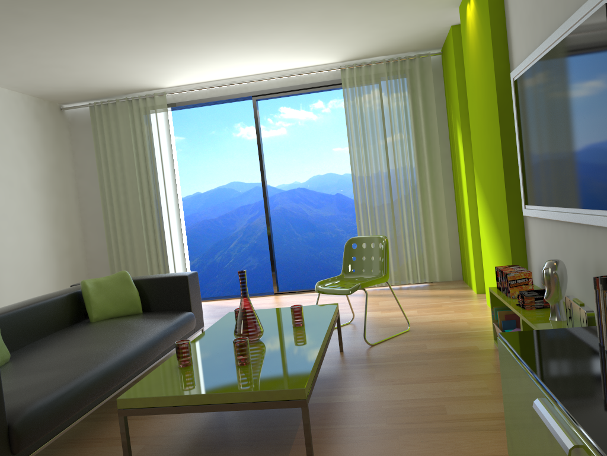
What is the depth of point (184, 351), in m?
2.567
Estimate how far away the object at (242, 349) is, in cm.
252.2
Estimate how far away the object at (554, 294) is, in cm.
257.2
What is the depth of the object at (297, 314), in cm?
319.9
